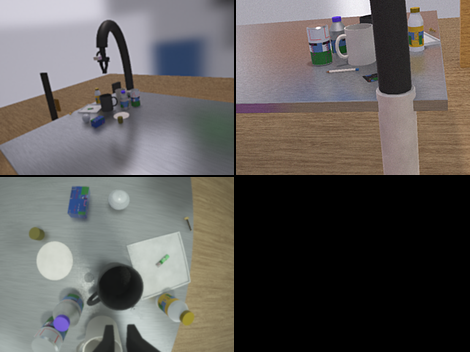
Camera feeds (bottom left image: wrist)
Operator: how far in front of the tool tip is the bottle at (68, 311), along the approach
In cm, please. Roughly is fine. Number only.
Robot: 16
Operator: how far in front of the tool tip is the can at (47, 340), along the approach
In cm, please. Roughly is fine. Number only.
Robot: 14
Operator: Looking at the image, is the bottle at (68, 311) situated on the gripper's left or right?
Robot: left
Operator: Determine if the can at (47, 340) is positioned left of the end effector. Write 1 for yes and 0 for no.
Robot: 1
